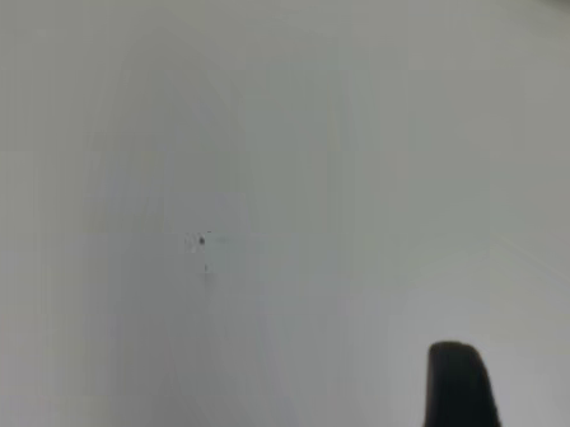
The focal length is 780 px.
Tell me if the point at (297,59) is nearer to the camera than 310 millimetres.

no

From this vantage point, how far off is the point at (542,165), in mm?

479

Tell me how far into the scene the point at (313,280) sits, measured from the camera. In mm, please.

470

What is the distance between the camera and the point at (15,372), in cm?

47

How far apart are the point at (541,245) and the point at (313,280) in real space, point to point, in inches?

6

